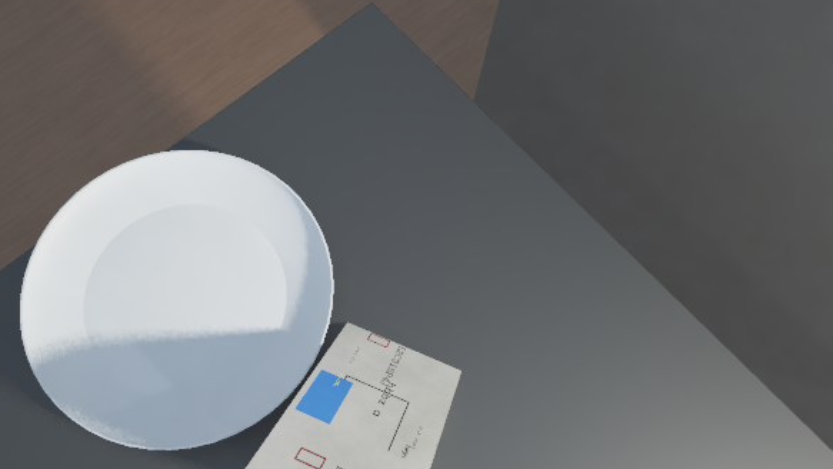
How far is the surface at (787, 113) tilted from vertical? 0°.
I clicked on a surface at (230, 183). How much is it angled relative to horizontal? 24°.
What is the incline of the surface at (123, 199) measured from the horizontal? 23°.
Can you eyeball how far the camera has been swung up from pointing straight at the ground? 22°.
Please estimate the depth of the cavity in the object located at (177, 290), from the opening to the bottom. 2.3 cm.
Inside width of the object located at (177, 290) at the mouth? 25.5 cm.
